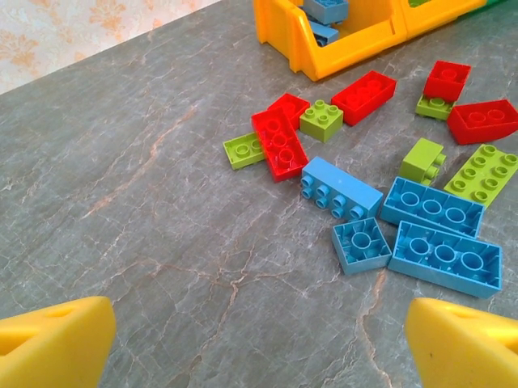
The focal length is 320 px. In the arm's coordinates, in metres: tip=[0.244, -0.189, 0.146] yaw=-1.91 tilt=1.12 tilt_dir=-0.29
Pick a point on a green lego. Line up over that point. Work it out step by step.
Green lego: pixel (490, 167)
Spot straight below the gripper: (284, 381)
Gap right in the picture ≈ 0.172 m
Gap up in the picture ≈ 0.142 m
Picture right, in the arm's axes = (cos(yaw), sin(yaw)) = (cos(-1.91), sin(-1.91)) = (-0.333, -0.943)
Picture up, in the arm's axes = (-sin(yaw), cos(yaw)) = (0.943, -0.333)
Move = gap right · picture right + gap up · picture up = 0.172 · (-0.333, -0.943) + 0.142 · (0.943, -0.333) = (0.077, -0.209) m
Target = tip + move = (0.244, -0.189) + (0.077, -0.209) = (0.321, -0.398) m
Distance to move = √(0.077² + (-0.209)²) = 0.223 m
Lined up before the move (within 0.02 m)? 0.223 ≥ 0.02, so no
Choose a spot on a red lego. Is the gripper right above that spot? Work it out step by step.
Red lego: pixel (360, 99)
Spot straight below the gripper: (284, 381)
Gap right in the picture ≈ 0.091 m
Gap up in the picture ≈ 0.245 m
Picture right, in the arm's axes = (cos(yaw), sin(yaw)) = (cos(-1.91), sin(-1.91)) = (-0.333, -0.943)
Picture up, in the arm's axes = (-sin(yaw), cos(yaw)) = (0.943, -0.333)
Move = gap right · picture right + gap up · picture up = 0.091 · (-0.333, -0.943) + 0.245 · (0.943, -0.333) = (0.201, -0.167) m
Target = tip + move = (0.244, -0.189) + (0.201, -0.167) = (0.445, -0.356) m
Distance to move = √(0.201² + (-0.167)²) = 0.261 m
Lined up (within 0.02 m)? 0.261 ≥ 0.02, so no
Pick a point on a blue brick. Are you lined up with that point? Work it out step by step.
Blue brick: pixel (463, 264)
Spot straight below the gripper: (284, 381)
Gap right in the picture ≈ 0.120 m
Gap up in the picture ≈ 0.062 m
Picture right, in the arm's axes = (cos(yaw), sin(yaw)) = (cos(-1.91), sin(-1.91)) = (-0.333, -0.943)
Picture up, in the arm's axes = (-sin(yaw), cos(yaw)) = (0.943, -0.333)
Move = gap right · picture right + gap up · picture up = 0.120 · (-0.333, -0.943) + 0.062 · (0.943, -0.333) = (0.019, -0.134) m
Target = tip + move = (0.244, -0.189) + (0.019, -0.134) = (0.263, -0.323) m
Distance to move = √(0.019² + (-0.134)²) = 0.135 m
Lined up (within 0.02 m)? 0.135 ≥ 0.02, so no
